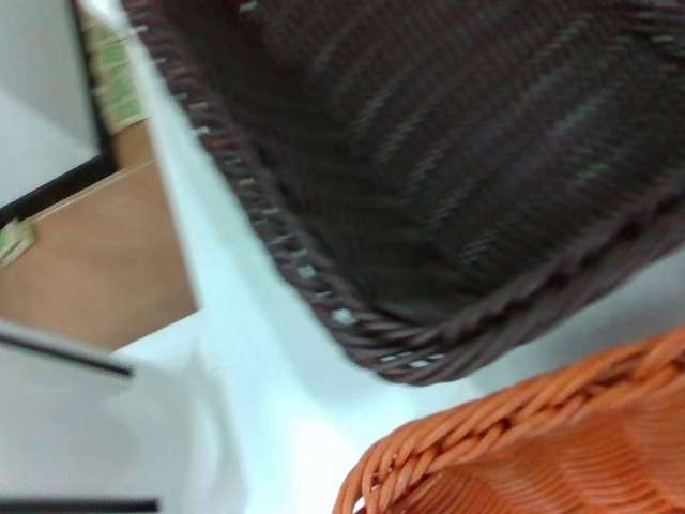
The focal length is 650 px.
pixel of the wooden floor:
(97, 258)
